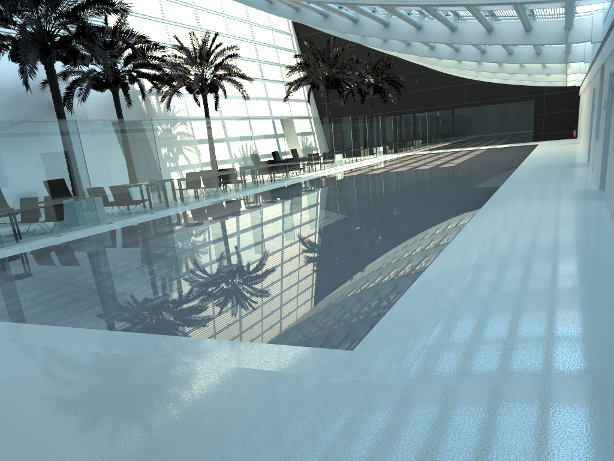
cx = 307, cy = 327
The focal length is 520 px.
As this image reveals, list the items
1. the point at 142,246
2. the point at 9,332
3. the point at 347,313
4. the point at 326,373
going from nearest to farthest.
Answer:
the point at 326,373 < the point at 347,313 < the point at 9,332 < the point at 142,246

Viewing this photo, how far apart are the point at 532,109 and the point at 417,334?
1419 inches

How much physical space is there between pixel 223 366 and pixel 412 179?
16.0 meters

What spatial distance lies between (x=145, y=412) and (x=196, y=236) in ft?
25.5

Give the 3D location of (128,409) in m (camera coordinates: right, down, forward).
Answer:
(-1.21, 0.55, 3.54)

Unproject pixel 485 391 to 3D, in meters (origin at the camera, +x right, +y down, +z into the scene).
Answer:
(1.13, 0.40, 3.30)

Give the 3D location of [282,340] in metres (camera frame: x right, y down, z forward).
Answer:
(-0.21, 0.11, 4.61)

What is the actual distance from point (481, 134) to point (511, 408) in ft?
123

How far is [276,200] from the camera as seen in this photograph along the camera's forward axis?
16.0 m

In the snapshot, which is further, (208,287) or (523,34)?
(523,34)

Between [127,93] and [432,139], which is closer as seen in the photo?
[127,93]

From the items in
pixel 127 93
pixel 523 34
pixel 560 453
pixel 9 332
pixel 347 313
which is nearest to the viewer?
pixel 560 453

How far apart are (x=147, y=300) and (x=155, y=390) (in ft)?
9.24

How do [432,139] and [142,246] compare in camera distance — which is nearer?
[142,246]

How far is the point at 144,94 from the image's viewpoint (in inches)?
737

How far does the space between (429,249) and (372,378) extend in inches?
170

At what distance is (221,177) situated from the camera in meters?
18.9

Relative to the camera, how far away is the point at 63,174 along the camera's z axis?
12.9 m

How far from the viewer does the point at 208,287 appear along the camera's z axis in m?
6.67

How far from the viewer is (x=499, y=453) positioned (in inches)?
105

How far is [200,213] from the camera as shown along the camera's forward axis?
1472 centimetres

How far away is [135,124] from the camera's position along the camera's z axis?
49.1ft

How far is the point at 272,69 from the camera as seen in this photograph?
36191 mm
